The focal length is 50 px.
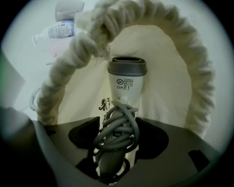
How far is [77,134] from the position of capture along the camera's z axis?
0.039 m

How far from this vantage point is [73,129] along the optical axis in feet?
0.150
